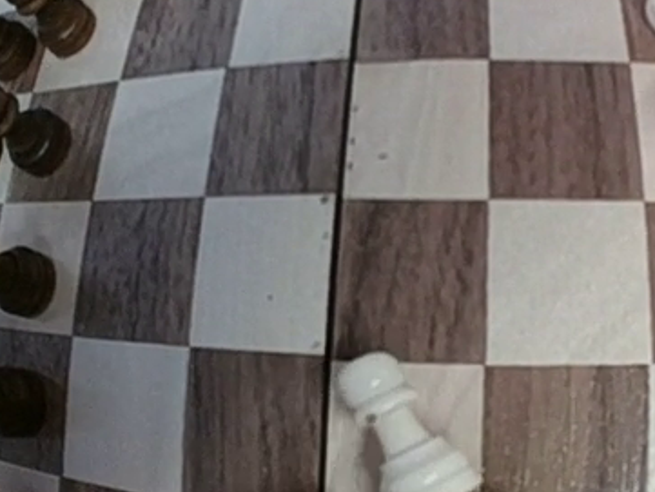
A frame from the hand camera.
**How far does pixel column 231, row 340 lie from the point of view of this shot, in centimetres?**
11.6 cm

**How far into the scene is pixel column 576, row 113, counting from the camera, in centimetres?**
11.0 cm

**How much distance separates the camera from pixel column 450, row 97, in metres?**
0.118 m

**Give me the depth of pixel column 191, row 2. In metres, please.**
0.142 m

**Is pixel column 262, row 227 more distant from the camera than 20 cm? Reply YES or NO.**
NO

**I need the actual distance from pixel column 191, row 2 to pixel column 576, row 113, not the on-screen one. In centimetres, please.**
9.6 cm

